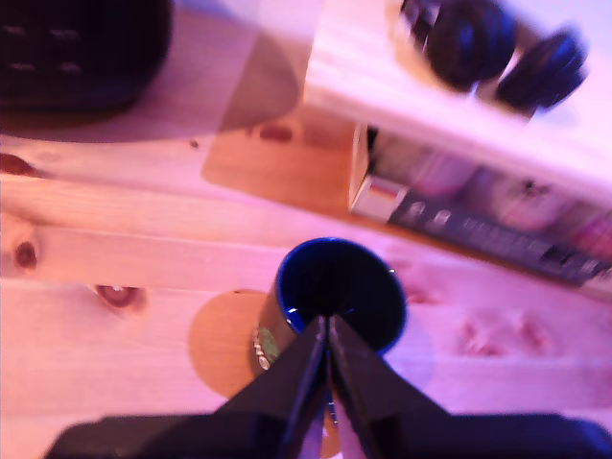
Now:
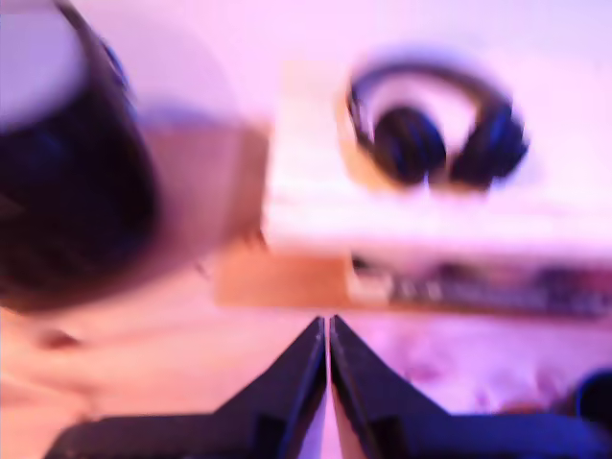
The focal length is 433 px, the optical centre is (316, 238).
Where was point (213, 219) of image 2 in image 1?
[215, 104]
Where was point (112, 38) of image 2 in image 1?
out of view
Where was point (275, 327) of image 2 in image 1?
[270, 221]
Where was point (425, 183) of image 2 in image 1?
[471, 93]
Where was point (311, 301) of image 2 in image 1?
[310, 206]
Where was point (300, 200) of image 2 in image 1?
[348, 66]
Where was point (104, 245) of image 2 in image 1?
[100, 74]
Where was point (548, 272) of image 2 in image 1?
[556, 221]
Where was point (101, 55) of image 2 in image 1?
out of view
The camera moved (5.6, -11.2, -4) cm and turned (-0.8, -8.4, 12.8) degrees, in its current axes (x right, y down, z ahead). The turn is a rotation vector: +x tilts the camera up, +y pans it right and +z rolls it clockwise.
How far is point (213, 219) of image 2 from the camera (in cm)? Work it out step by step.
In image 1: (215, 104)
Lens distortion: small
With the camera's turn undone = (215, 104) rotated by (0.8, 8.4, -12.8) degrees = (252, 119)
Parallax in y = 119 - 219 = -100 px
Pixels from centre = 119 - 238 = -119 px
Depth = (focal length * move down - pixels from centre * move ahead) / parallax = (433 * (-11.2) - (-119) * (-4)) / (-100) = (-4849.6 - 476) / (-100) = -5325.6 / (-100) = 53.3 cm
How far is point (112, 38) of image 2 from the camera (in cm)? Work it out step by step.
In image 1: out of view, so can't triangulate
Estimated depth: about 55.5 cm
